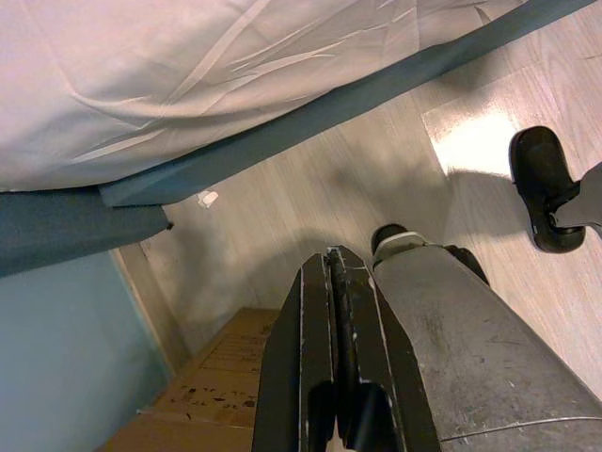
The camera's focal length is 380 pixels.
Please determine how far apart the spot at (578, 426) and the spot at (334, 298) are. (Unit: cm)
I'd say 7.1 centimeters.

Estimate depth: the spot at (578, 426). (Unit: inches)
Somewhere near 3.7 inches.

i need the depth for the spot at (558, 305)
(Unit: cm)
Maybe 61.0 centimeters.

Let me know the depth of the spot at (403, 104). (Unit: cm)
I'd say 62.7 centimeters.

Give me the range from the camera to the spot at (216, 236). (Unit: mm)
Maybe 711 millimeters.

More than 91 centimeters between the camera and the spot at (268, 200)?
no

